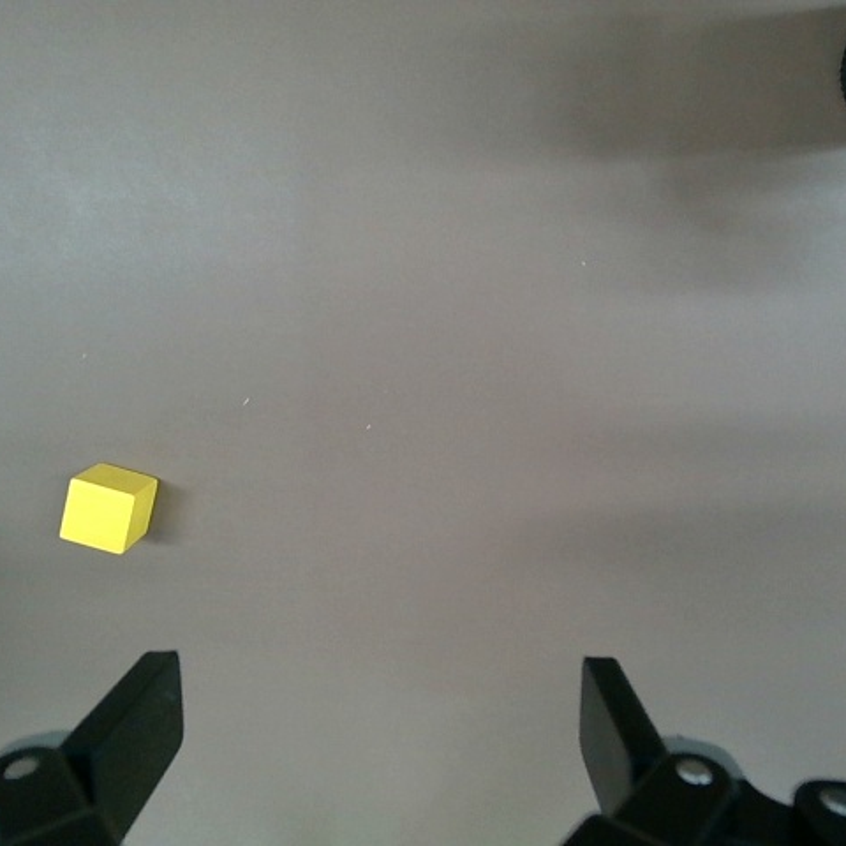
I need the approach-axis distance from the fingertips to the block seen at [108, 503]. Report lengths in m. 0.343 m
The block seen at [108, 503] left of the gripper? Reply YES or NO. YES
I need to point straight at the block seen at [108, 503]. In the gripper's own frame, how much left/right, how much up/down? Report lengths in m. 0.228 m to the left, then 0.038 m down
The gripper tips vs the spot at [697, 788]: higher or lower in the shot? higher
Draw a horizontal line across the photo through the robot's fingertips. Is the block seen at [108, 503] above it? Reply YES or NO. YES
